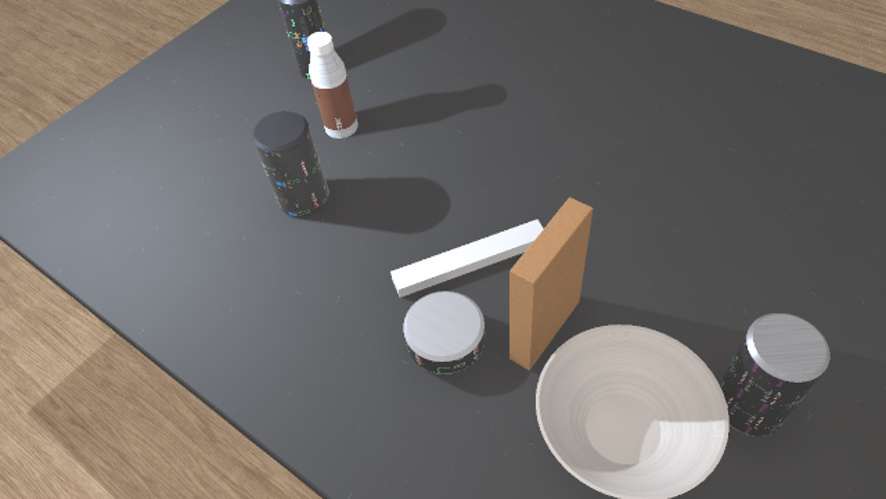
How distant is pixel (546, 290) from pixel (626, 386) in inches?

5.7

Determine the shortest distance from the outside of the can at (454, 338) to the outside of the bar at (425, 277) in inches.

1.2

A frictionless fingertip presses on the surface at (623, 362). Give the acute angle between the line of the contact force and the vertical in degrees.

47

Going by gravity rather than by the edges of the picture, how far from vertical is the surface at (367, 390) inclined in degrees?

90

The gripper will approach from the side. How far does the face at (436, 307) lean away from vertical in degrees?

90

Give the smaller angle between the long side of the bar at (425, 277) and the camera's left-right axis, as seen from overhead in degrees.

21

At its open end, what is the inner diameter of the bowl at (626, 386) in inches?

6.5

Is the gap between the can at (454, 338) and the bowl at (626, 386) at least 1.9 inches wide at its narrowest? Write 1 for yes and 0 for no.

1

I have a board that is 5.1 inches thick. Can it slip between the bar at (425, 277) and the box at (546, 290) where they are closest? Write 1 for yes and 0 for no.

0

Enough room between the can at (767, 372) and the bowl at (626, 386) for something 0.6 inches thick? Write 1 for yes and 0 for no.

0

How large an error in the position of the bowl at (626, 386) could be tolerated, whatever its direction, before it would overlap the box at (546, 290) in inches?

0.9

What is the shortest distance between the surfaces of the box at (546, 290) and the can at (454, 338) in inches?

1.2

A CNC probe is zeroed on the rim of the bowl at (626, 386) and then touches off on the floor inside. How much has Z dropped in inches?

2.0

